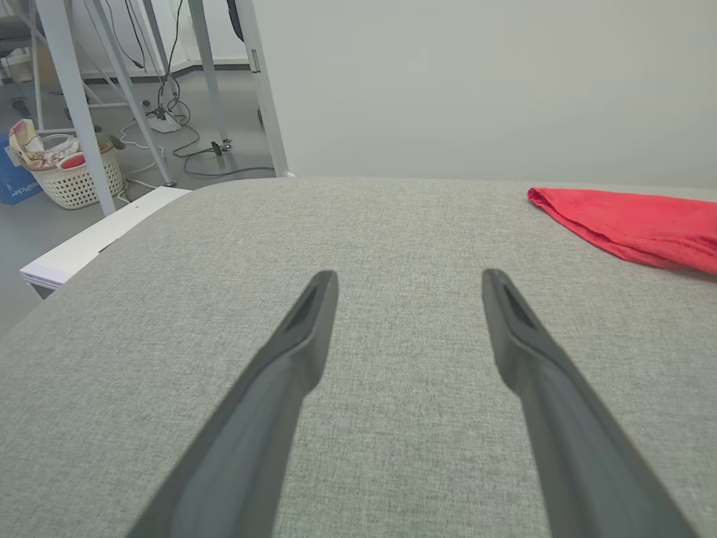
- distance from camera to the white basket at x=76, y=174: 45 inches.
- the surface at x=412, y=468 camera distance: 6 inches.
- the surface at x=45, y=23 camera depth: 30 inches.
